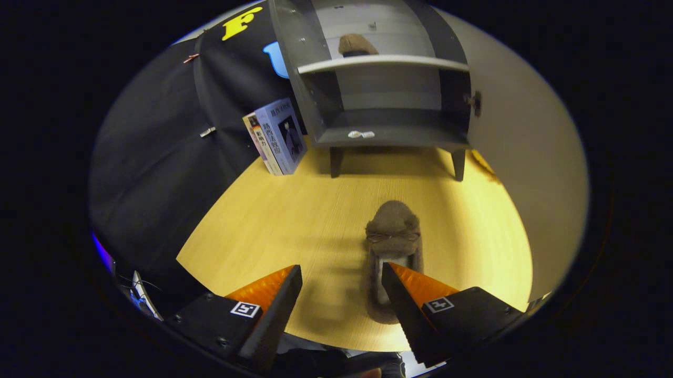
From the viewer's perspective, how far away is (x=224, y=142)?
778 mm

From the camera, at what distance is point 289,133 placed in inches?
18.47

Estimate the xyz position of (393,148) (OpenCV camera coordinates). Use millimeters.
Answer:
(169, -174, 512)

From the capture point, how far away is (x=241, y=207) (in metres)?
0.457

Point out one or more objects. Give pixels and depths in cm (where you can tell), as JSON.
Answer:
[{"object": "cabinet door", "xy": [518, 157]}, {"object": "wooden table", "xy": [273, 220], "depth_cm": 38.9}, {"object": "shoe cabinet", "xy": [389, 137], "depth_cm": 31.3}]

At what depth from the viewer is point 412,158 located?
457 millimetres

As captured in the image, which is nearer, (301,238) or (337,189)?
(301,238)

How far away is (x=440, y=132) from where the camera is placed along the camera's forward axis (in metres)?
0.305

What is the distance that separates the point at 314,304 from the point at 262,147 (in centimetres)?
45.3

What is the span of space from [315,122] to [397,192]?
0.832ft

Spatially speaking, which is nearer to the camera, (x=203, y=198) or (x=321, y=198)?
(x=321, y=198)

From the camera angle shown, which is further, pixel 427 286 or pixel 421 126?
pixel 421 126

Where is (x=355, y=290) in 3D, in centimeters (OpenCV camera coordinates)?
(2.4, 17.5, 23.8)

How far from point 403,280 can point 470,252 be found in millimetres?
225

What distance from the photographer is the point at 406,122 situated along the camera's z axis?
1.201 feet

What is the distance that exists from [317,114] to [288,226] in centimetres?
29.4

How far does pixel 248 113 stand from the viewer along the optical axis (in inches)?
26.84

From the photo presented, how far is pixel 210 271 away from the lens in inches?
11.85
